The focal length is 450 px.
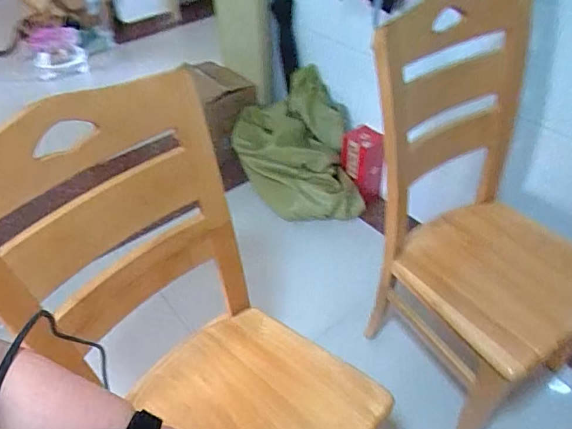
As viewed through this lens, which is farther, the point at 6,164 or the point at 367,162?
the point at 367,162

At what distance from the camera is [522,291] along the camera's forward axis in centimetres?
107.0

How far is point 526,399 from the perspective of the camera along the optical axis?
136.7 centimetres

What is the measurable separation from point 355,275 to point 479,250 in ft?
2.086

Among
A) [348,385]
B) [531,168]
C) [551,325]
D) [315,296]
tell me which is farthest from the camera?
[315,296]

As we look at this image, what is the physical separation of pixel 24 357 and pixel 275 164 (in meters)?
1.555

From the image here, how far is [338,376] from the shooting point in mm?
905

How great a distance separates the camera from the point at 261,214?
1.880m

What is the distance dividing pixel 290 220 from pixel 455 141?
88.7 centimetres

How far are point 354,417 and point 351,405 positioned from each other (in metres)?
0.023

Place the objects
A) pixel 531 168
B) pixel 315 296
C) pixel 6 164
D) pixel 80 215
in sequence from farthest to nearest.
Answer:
pixel 315 296 → pixel 531 168 → pixel 80 215 → pixel 6 164

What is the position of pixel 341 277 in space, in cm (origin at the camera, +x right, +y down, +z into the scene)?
(21.2, 23.8, 171.9)

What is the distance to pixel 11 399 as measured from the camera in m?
0.280

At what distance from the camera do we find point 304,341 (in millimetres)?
977

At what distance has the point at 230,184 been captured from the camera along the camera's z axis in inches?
77.66

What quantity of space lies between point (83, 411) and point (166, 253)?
56.5 cm

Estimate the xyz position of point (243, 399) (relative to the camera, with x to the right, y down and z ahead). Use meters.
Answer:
(-0.084, 0.368, 0.895)

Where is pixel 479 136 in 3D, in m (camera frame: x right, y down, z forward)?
(0.477, -0.191, 1.111)

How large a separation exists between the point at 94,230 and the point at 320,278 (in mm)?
1145

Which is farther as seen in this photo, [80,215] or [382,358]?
[382,358]

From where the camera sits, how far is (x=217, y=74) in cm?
224.1

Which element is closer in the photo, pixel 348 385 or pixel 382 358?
pixel 348 385

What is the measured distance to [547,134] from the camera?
136.1 cm
